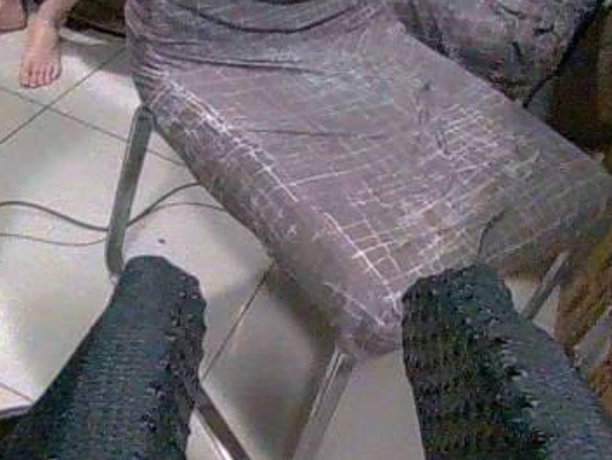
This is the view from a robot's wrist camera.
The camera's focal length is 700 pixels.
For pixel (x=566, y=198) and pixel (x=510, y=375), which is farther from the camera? pixel (x=566, y=198)
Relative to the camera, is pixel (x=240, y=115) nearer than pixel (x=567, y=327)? Yes.
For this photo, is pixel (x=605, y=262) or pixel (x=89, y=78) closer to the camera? pixel (x=605, y=262)
